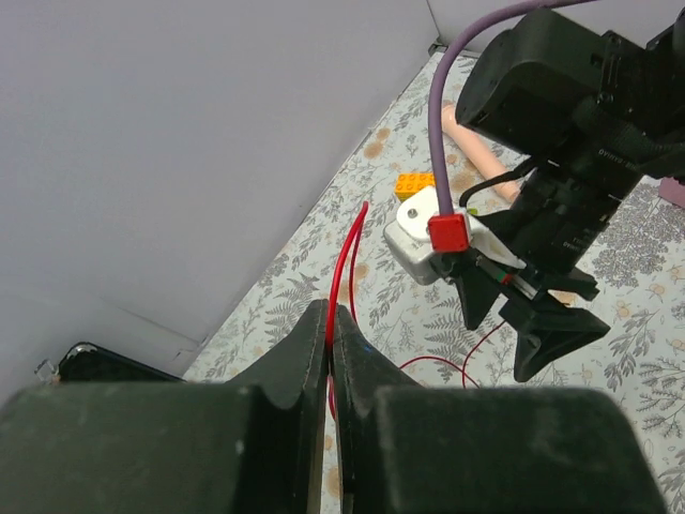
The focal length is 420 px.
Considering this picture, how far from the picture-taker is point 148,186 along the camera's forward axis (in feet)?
2.039

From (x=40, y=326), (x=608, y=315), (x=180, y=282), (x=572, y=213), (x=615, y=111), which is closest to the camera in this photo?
(x=615, y=111)

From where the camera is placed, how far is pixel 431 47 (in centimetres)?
86.8

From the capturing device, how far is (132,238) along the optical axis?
0.639 metres

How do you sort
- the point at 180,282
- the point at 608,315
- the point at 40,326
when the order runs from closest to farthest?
the point at 608,315 < the point at 40,326 < the point at 180,282

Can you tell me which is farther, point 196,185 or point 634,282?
point 196,185

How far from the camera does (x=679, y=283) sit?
0.495 metres

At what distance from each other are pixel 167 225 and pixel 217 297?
7.25 inches

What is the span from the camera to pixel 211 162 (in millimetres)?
670

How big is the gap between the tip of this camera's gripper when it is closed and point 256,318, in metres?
0.650

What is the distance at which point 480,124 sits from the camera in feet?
0.798

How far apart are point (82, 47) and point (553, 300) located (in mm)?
575

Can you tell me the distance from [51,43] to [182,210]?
0.271 metres

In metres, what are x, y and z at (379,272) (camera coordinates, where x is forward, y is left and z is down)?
(0.696, -0.075, 0.019)

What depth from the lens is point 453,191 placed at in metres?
0.695

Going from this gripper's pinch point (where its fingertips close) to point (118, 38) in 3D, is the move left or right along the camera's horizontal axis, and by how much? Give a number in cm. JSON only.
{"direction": "left", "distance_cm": 26.8}

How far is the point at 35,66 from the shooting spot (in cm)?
48.0

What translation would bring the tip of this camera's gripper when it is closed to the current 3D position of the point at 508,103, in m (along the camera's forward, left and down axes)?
(0.075, -0.096, -0.103)

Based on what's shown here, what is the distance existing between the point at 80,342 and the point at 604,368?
0.708 m

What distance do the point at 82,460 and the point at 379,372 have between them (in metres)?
0.061

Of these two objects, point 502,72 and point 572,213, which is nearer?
point 502,72

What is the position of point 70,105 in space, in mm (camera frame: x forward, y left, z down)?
(516, 328, -193)

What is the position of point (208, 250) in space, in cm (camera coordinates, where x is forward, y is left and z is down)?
(73.6, 22.1, -1.9)

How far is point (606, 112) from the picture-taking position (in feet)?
0.685

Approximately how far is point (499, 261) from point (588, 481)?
246mm

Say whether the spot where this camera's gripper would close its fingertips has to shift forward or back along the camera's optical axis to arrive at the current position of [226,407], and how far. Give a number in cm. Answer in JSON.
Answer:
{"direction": "back", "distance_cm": 11.6}
